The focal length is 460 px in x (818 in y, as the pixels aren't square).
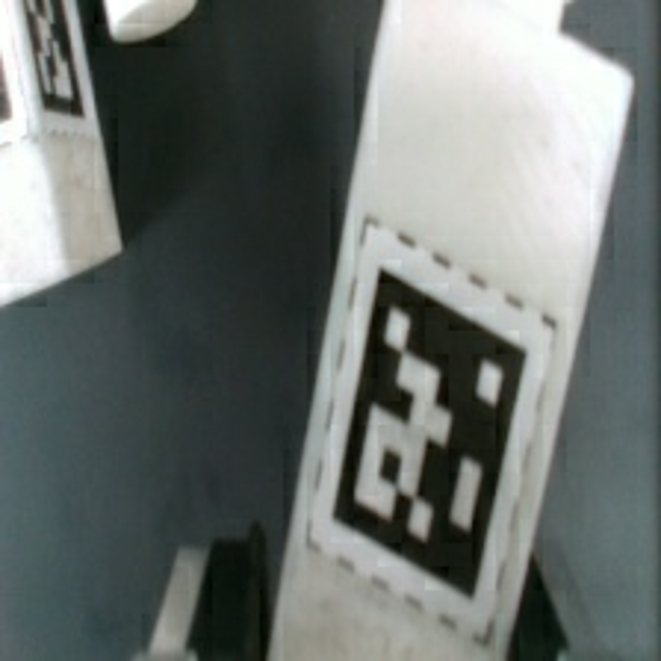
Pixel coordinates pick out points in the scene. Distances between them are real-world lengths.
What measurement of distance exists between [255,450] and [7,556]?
76 mm

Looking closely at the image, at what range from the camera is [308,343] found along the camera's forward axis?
0.137 meters

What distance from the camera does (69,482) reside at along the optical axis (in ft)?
0.452

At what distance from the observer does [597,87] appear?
6.4 centimetres

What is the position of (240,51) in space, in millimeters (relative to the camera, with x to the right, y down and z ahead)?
(-26, -42, 128)

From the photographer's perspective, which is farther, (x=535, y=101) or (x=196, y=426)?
(x=196, y=426)

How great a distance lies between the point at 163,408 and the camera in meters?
0.137

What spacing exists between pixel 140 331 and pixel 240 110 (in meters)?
0.046

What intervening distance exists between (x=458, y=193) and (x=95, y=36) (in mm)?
106

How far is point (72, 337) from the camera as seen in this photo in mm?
133

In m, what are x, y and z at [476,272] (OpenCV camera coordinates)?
(0.020, -0.004, 0.066)

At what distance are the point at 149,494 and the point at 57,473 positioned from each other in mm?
26

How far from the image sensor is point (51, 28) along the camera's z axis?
0.109 meters

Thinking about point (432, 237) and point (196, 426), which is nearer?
point (432, 237)

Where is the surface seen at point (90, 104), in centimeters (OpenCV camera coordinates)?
(-6.4, -3.2, 12.2)

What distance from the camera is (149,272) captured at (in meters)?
0.132

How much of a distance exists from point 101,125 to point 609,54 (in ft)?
0.461

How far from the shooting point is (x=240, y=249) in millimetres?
133

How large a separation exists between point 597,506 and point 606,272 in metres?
0.041

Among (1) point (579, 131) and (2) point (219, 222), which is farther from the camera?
(2) point (219, 222)

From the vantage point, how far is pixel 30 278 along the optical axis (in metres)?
0.101
